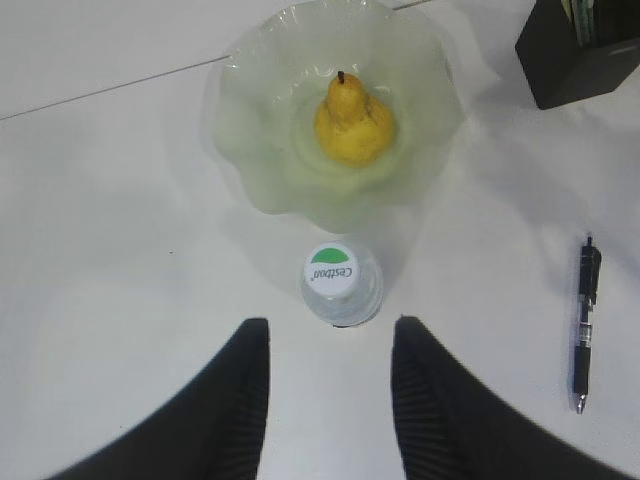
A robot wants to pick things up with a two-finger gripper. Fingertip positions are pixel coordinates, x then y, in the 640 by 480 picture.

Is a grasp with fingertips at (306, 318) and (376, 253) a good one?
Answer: Yes

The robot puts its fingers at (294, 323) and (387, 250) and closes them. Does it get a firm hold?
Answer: Yes

